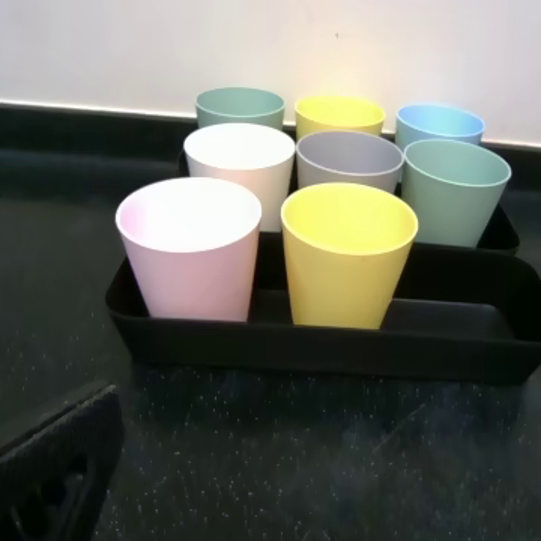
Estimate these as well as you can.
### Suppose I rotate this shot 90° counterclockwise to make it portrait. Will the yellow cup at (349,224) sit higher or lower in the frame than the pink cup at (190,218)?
higher

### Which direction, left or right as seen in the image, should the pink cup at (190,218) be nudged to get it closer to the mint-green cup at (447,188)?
right

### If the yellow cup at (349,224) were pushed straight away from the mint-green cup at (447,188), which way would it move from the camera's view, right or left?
left

